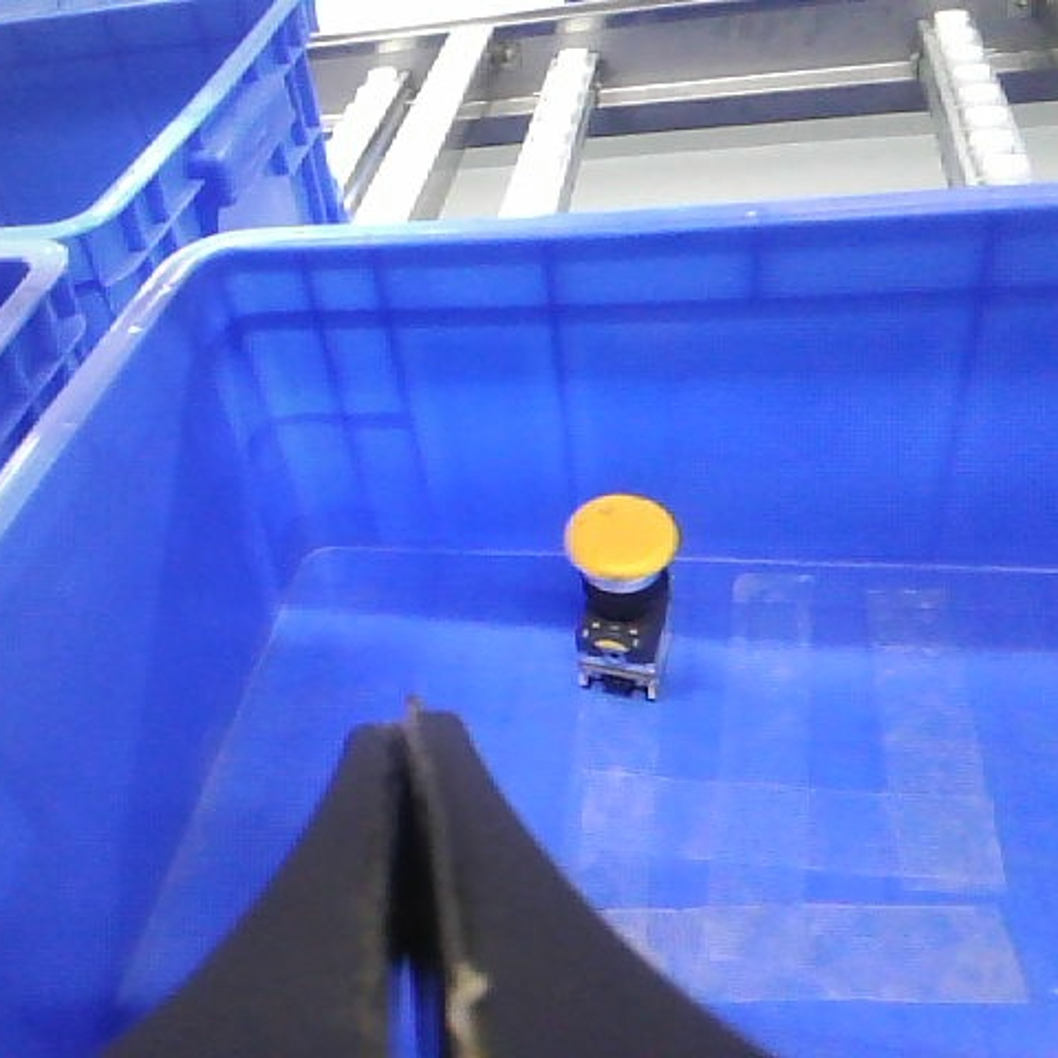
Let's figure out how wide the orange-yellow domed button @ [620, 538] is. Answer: The span of the orange-yellow domed button @ [620, 538] from edge to edge is 3.7 cm.
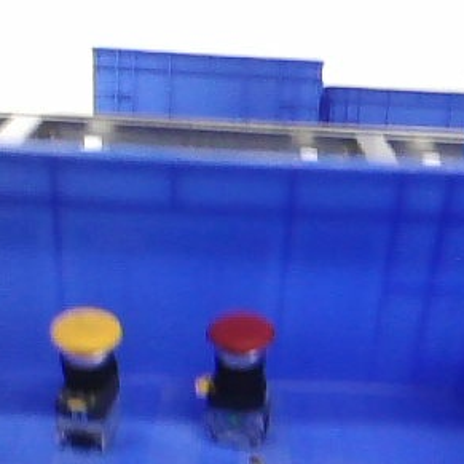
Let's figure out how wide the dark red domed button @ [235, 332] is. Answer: The span of the dark red domed button @ [235, 332] from edge to edge is 3.6 cm.
